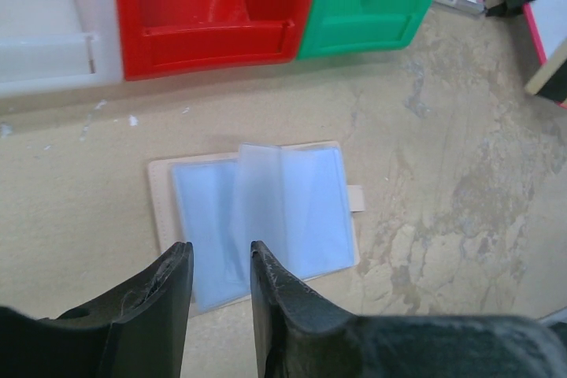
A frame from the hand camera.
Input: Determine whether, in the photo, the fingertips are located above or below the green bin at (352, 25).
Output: The fingertips appear below the green bin at (352, 25) in the photo.
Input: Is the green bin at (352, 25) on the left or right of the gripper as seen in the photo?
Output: To grasp the green bin at (352, 25), the jaws have to slide right.
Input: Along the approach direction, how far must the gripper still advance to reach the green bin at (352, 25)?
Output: Depth-wise, along the approach, the green bin at (352, 25) lies in front of the fingers by 17.2 centimetres.
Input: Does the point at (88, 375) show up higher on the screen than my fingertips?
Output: No.
